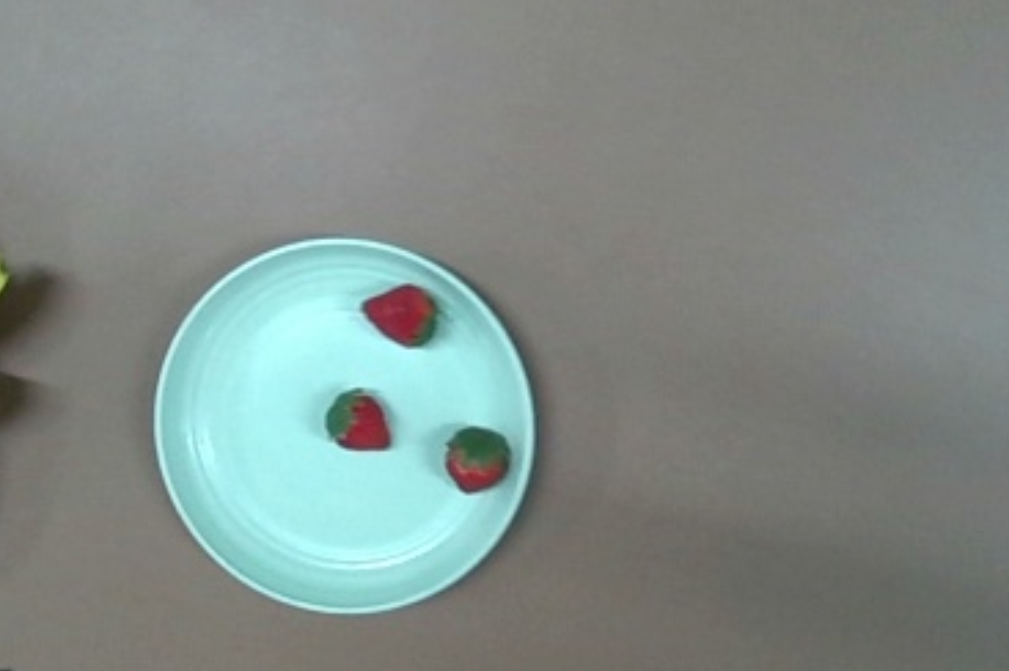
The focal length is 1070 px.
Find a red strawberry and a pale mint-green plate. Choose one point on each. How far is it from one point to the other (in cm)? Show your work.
Red strawberry: pixel (405, 312), depth ≈ 54.1 cm
Pale mint-green plate: pixel (325, 526), depth ≈ 58.1 cm
Offset across the image ≈ 12.3 cm
Depth offset = 58.1 - 54.1 = 4.0 cm
Straight-line distance = √(offset across the image² + depth offset²) = √(12.3² + 4.0²) = 12.9 cm
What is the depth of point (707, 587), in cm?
57.0
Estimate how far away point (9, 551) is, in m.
0.611
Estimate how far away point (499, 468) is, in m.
0.548
